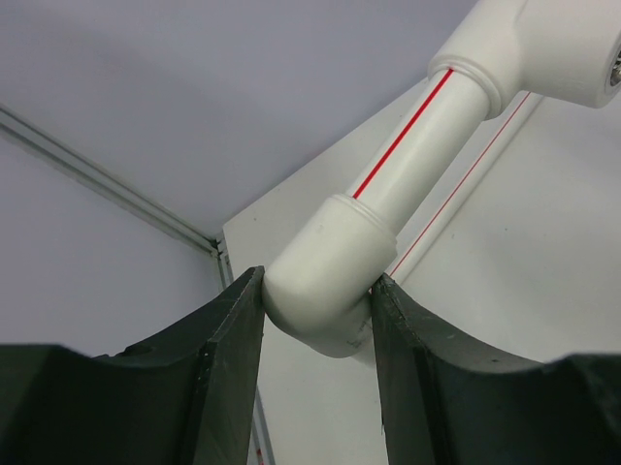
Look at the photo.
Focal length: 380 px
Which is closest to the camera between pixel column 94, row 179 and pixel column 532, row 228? Pixel column 532, row 228 is closest.
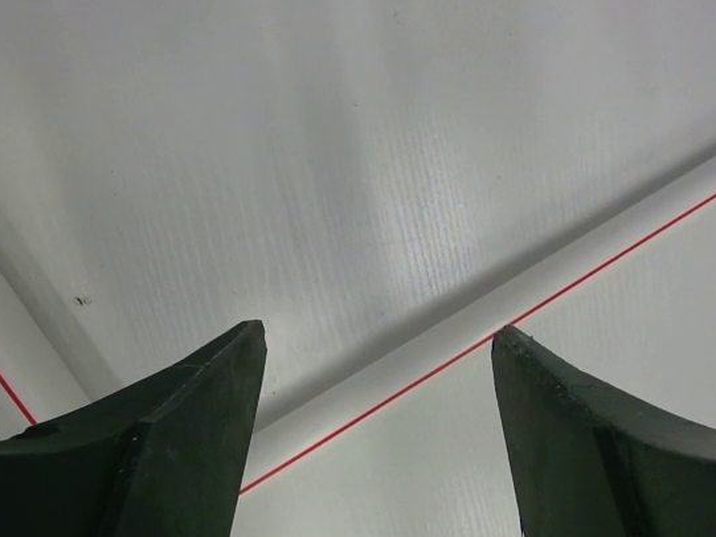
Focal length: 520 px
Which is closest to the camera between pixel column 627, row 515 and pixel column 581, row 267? Pixel column 627, row 515 is closest.
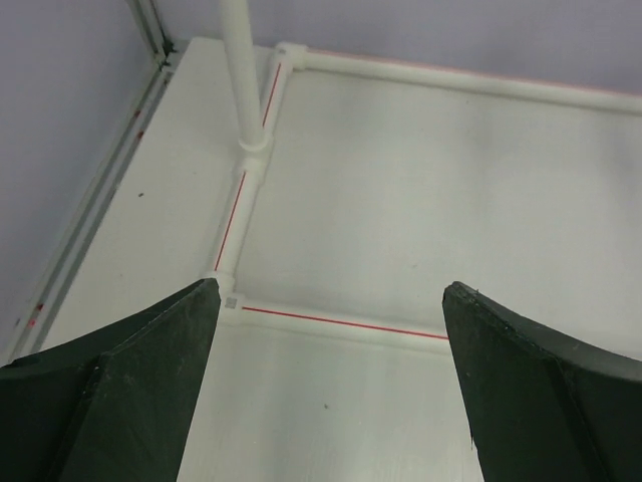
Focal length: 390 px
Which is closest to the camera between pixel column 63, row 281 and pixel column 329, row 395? Pixel column 329, row 395 is closest.
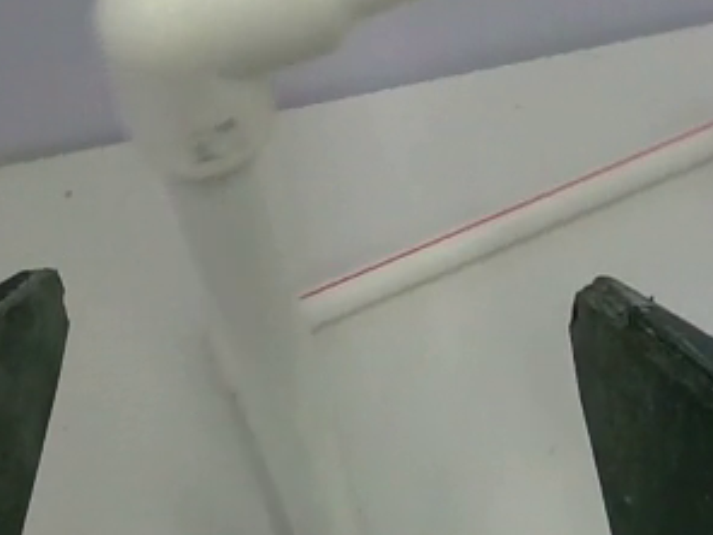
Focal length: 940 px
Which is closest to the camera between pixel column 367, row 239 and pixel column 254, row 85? Pixel column 254, row 85 is closest.
